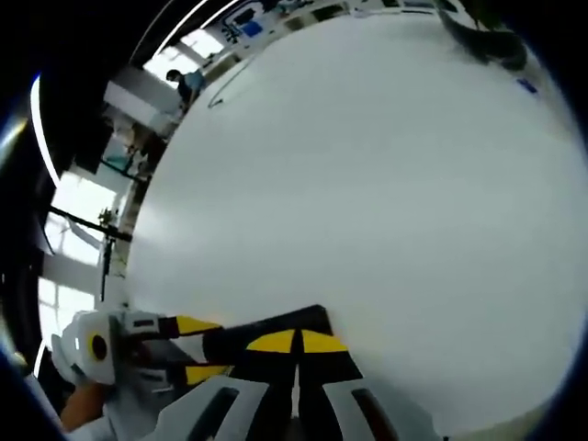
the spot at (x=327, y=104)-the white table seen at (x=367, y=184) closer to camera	the white table seen at (x=367, y=184)
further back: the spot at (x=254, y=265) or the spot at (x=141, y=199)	the spot at (x=141, y=199)
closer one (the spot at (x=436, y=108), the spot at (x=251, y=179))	the spot at (x=436, y=108)
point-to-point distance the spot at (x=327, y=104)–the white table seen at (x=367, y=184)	0.141 m
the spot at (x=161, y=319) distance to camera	0.153 m
